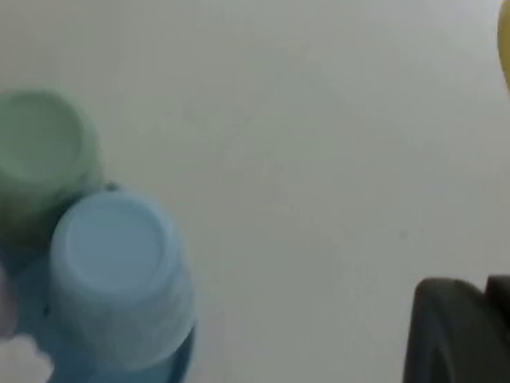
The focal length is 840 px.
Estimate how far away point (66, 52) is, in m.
0.591
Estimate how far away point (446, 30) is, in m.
0.627
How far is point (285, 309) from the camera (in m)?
0.525
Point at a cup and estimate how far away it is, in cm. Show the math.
Pixel: (120, 277)
Edges: (52, 299), (186, 264)
Apparent span = sqrt((186 - 52)^2 + (299 - 264)^2) = 138 px
Real span ≈ 6.5 cm
Distance = focal length * real span / apparent span = 840 * 6.5 / 138 = 39.6 cm
